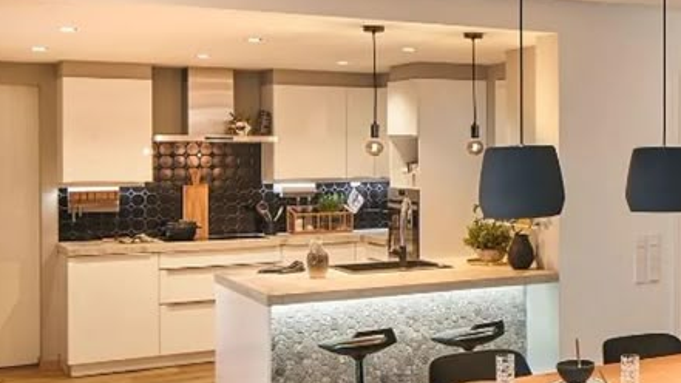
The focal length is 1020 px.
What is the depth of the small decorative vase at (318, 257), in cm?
549.6
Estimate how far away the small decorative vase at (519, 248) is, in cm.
578.5
